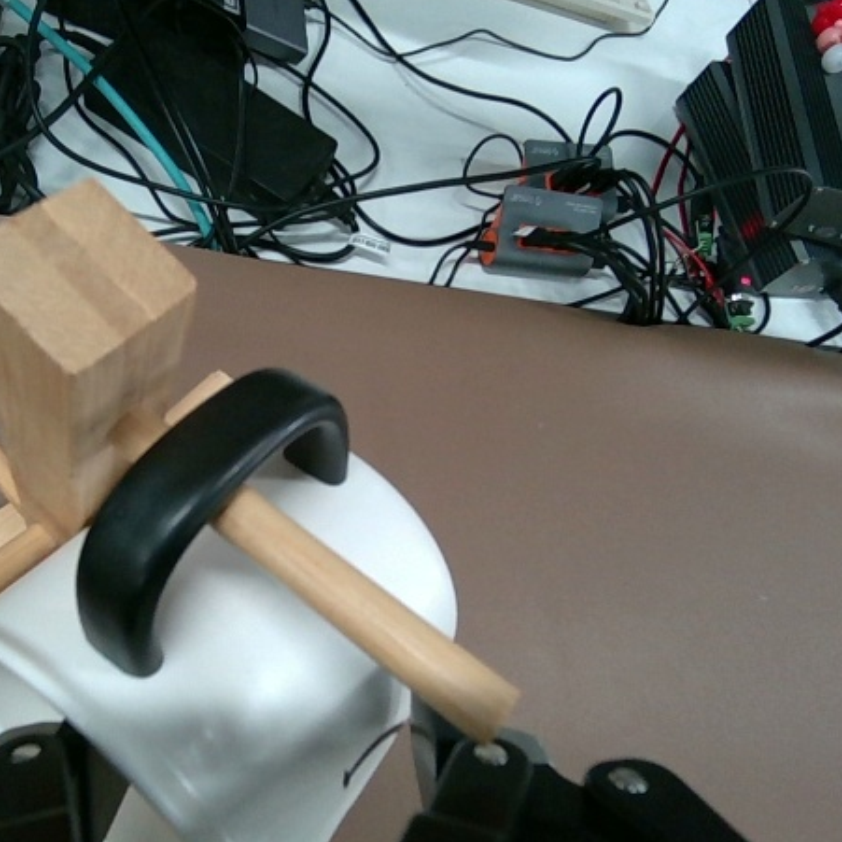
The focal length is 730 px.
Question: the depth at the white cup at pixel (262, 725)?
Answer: 128 millimeters.

